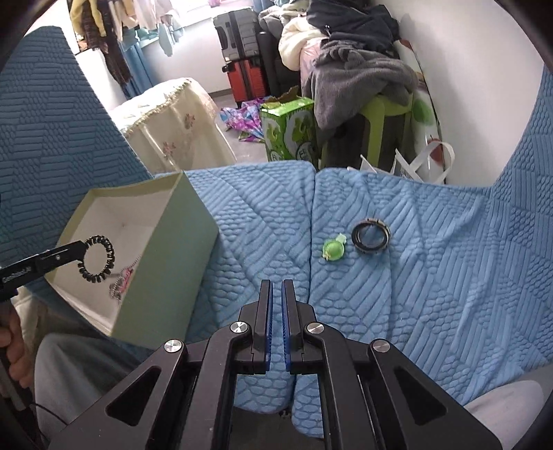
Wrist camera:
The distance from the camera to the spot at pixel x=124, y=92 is 54.5 inches.
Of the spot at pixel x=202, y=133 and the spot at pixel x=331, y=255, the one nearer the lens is the spot at pixel x=331, y=255.
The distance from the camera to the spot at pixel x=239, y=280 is 9.5 inches.
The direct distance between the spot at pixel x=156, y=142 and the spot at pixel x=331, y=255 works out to 19.6 inches.
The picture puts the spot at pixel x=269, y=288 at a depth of 4.3 inches.
